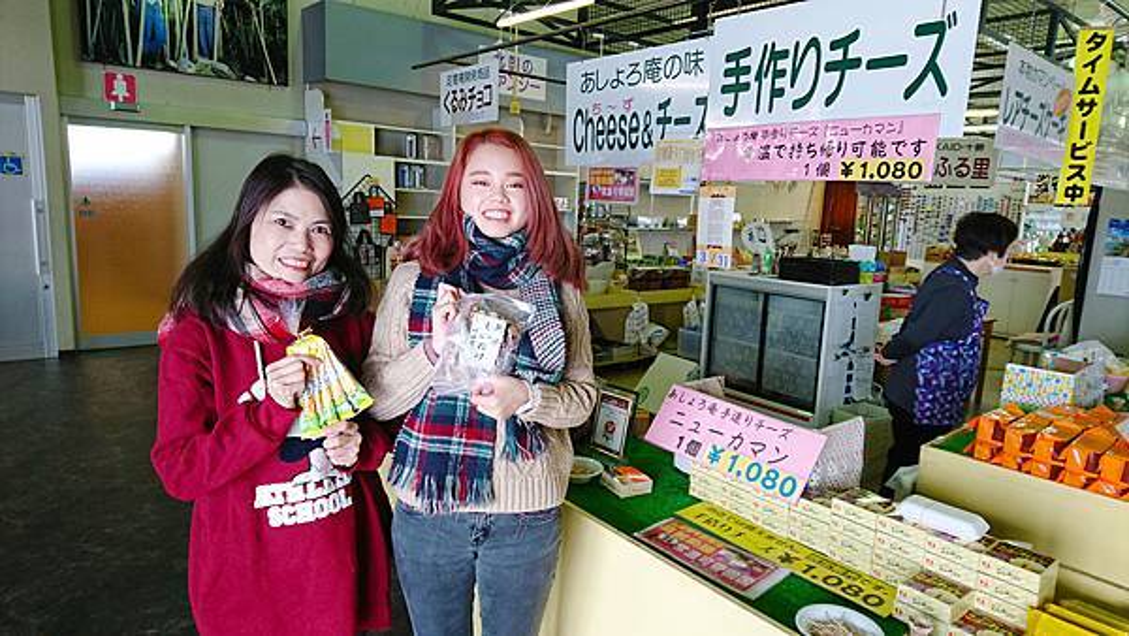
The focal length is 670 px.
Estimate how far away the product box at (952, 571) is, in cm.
128.7
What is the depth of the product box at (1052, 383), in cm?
225.4
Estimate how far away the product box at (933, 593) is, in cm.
123.3
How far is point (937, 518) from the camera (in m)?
1.334
